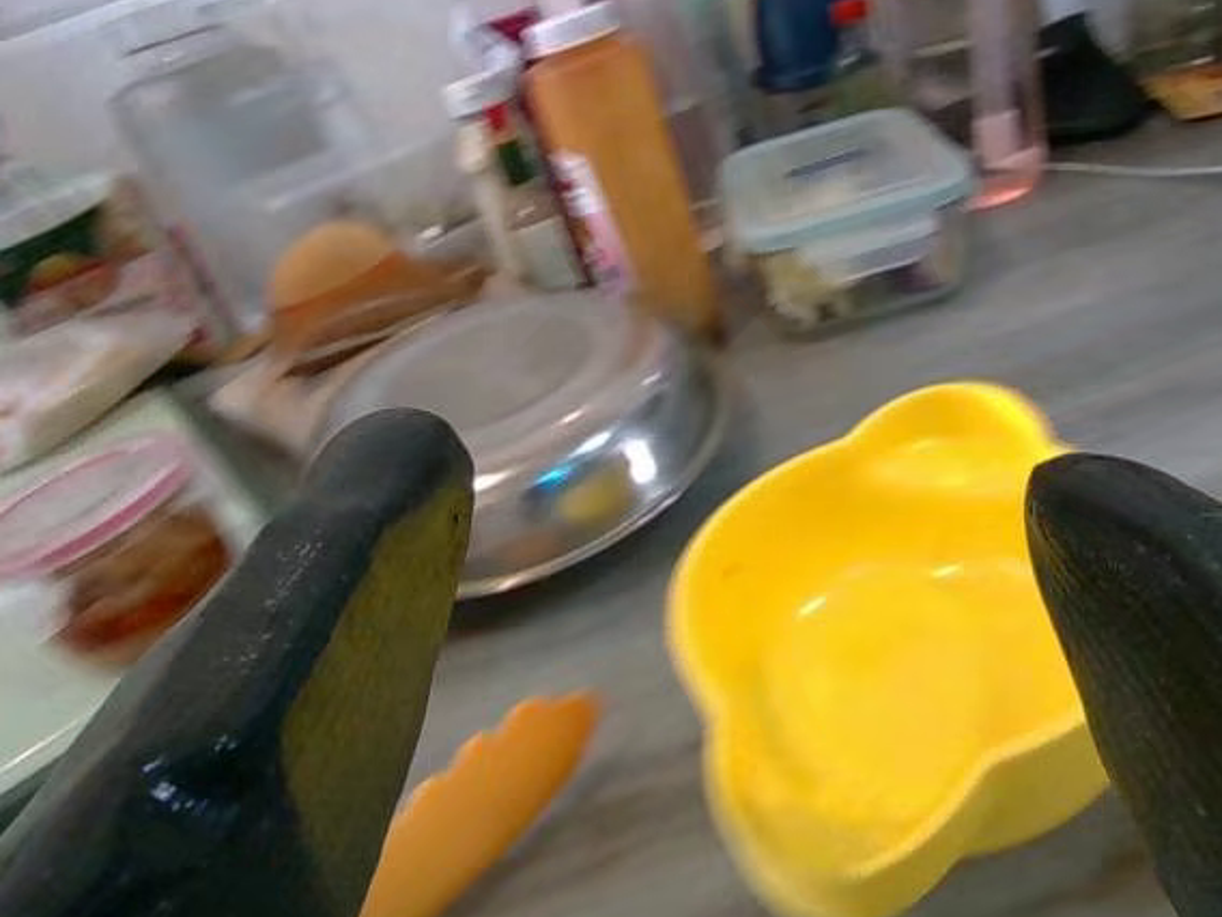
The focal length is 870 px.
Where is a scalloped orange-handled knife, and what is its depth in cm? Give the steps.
Position in the image: (465, 816)
Opposite edges: (435, 777), (506, 849)
Span in pixels = sqrt((506 - 435)^2 + (849 - 777)^2) = 101 px
Physical span ≈ 2.6 cm
Depth = focal length * physical span / span in pixels = 870 * 2.6 / 101 = 22.4 cm
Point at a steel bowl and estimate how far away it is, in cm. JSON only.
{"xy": [586, 410], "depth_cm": 31.2}
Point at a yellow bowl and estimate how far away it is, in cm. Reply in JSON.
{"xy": [872, 666], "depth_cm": 23.1}
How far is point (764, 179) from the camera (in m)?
0.445
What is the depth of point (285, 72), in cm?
63.6
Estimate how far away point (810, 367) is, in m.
0.398
